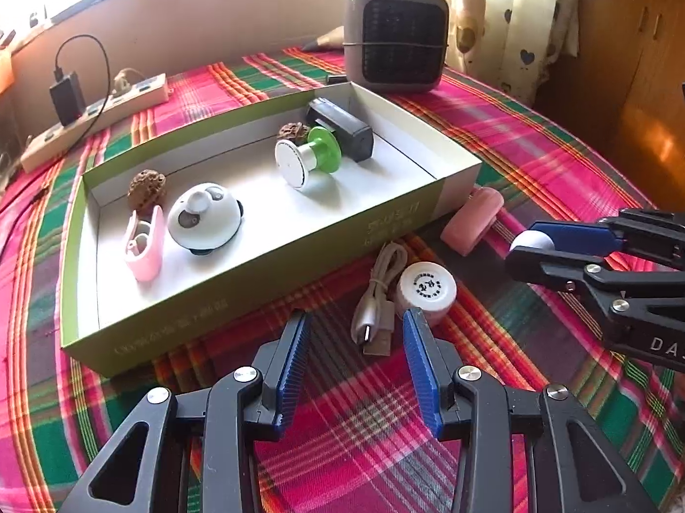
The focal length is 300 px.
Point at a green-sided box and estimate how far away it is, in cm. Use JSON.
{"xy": [118, 323], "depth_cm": 8.4}
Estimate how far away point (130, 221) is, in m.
0.144
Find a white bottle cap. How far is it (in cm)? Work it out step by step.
Position in the image: (427, 286)
Endpoints: (397, 283), (453, 301)
Apparent size = sqrt((453 - 397)**2 + (301 - 283)**2) = 59 px
True size ~ 2.7 cm
Depth = focal length * true size / apparent size = 300 * 2.7 / 59 = 13.7 cm
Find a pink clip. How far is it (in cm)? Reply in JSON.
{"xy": [465, 231], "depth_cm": 15.3}
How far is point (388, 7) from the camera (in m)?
0.235
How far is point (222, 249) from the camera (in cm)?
15.5
